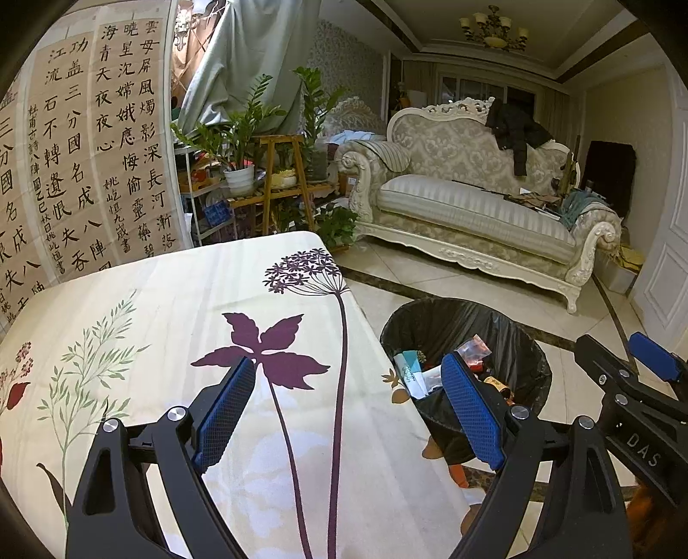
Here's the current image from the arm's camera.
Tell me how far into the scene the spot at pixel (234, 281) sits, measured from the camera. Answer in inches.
13.7 inches

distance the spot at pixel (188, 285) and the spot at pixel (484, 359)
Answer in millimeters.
494 millimeters

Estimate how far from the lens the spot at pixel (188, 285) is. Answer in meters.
0.338 meters

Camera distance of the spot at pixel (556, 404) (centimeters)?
77.0 centimeters

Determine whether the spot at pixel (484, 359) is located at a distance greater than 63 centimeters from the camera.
no

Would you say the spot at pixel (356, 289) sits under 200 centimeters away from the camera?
yes

